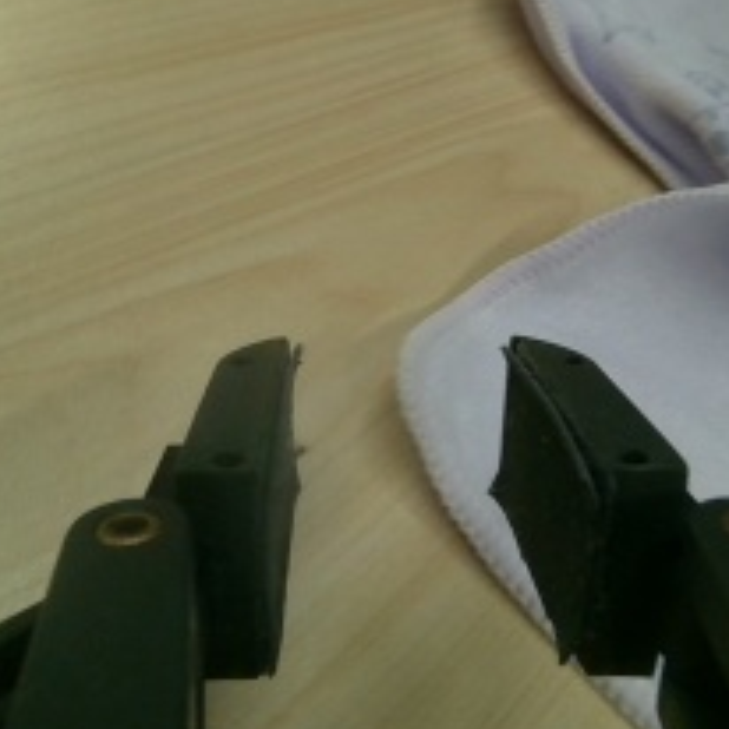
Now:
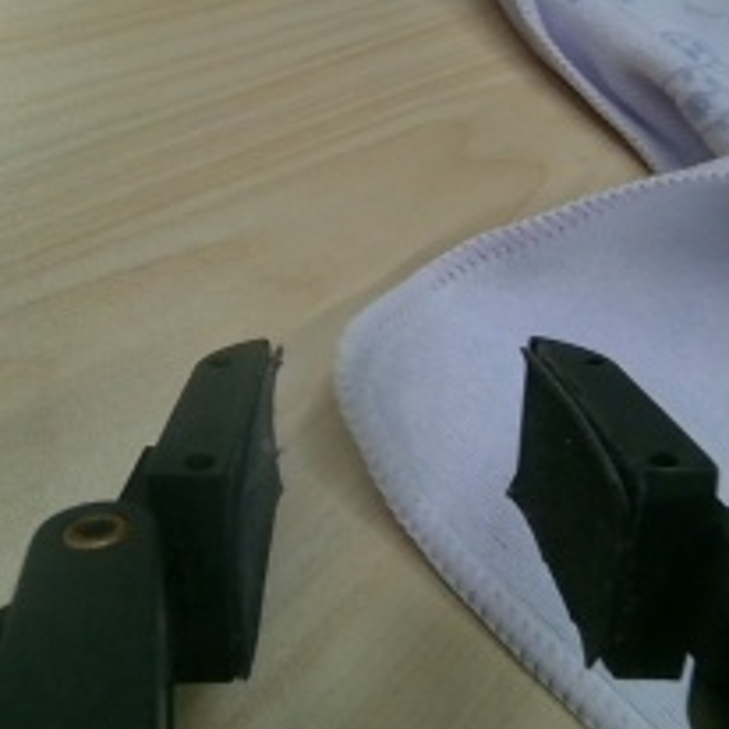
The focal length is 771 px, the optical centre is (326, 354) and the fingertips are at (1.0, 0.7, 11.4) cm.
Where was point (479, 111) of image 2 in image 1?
[518, 143]
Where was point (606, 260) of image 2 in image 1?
[630, 281]
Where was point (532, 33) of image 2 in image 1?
[567, 71]
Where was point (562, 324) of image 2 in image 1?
[595, 343]
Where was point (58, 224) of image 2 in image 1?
[138, 238]
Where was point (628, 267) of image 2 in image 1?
[651, 289]
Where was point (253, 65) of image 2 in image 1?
[309, 96]
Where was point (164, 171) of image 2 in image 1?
[232, 192]
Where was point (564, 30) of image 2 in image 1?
[597, 68]
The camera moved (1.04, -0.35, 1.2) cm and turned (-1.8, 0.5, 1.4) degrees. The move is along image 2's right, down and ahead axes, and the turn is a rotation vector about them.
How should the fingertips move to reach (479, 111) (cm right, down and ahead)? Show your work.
Match in image 1: (518, 143)
Lens distortion: small
Corrected for the turn = (518, 143) rotated by (1.8, -0.5, -1.4) degrees = (507, 113)
Shift in x = 507 - 479 = 28 px
Pixels from centre = 507 - 326 = 181 px
Depth = (focal length × move right - pixels from centre × move ahead) / shift = (771 × 1.04 - 181 × 1.2) / 28 = (801.84 - 217.2) / 28 = 584.64 / 28 = 20.9 cm
Right of the camera = (x - centre x) × depth / focal length = (479 - 326) × 20.9 / 771 = 4.1 cm
Down from the camera = (y - centre y) × depth / focal length = (111 - 354) × 20.9 / 771 = -6.6 cm
Offset = (right, down, depth) - fingertips = (4.1, -6.6, 20.9) - (1.0, 0.7, 11.4) = (3.1, -7.3, 9.5) cm
Is that point where the fingertips would close? no
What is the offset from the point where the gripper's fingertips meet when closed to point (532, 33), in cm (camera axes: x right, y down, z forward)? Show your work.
Match in image 1: (567, 71)
Lens distortion: small
Corrected for the turn = (567, 71) rotated by (1.8, -0.5, -1.4) degrees = (555, 38)
Shift in x = 555 - 532 = 23 px
Pixels from centre = 555 - 326 = 229 px
Depth = (focal length × move right - pixels from centre × move ahead) / shift = (771 × 1.04 - 229 × 1.2) / 23 = (801.84 - 274.8) / 23 = 527.04 / 23 = 22.9 cm
Right of the camera = (x - centre x) × depth / focal length = (532 - 326) × 22.9 / 771 = 6.1 cm
Down from the camera = (y - centre y) × depth / focal length = (33 - 354) × 22.9 / 771 = -9.5 cm
Offset = (right, down, depth) - fingertips = (6.1, -9.5, 22.9) - (1.0, 0.7, 11.4) = (5.1, -10.2, 11.5) cm
Is that point where the fingertips would close? no
